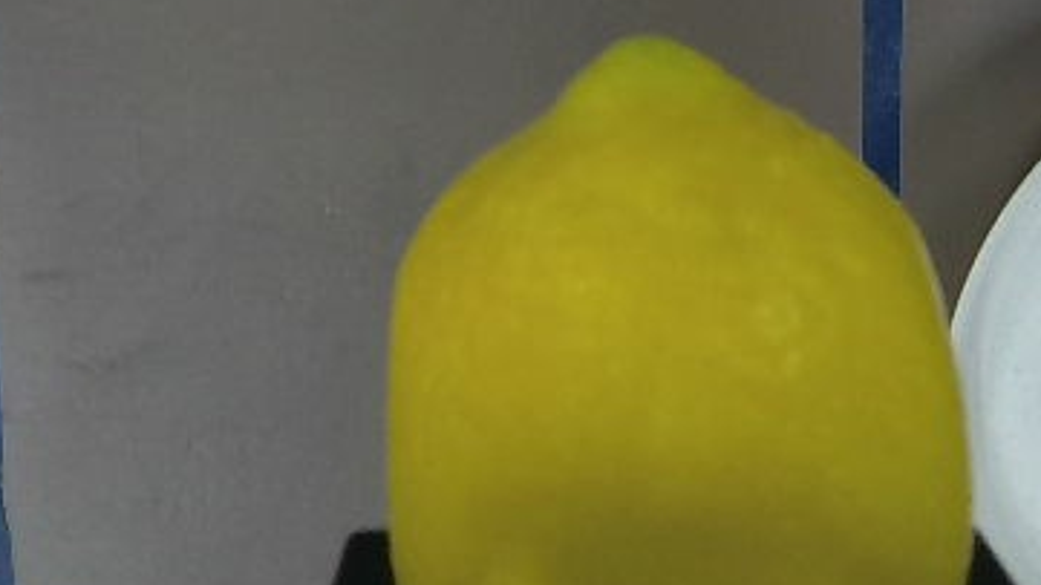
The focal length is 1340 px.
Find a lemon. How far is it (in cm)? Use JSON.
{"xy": [681, 531], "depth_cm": 12.4}
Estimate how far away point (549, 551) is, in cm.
12.7
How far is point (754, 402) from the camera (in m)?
0.123
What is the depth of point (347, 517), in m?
0.360
